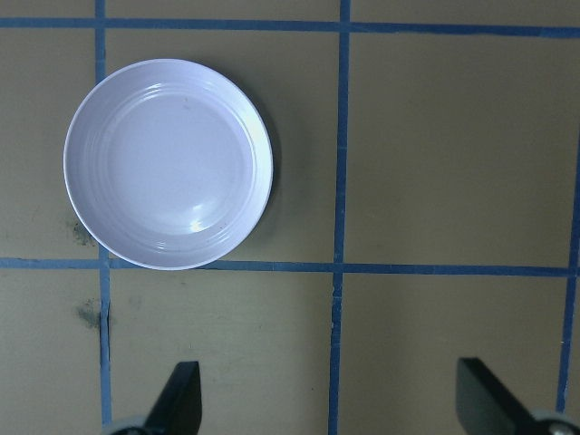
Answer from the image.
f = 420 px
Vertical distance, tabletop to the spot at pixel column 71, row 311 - 0.000 metres.
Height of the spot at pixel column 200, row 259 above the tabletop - 0.021 metres.
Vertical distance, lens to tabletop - 0.425 metres.
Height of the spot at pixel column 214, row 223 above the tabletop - 0.000 metres.
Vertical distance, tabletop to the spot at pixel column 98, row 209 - 0.016 metres.
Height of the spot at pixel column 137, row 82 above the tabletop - 0.018 metres.
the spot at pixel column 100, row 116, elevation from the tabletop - 0.018 metres.
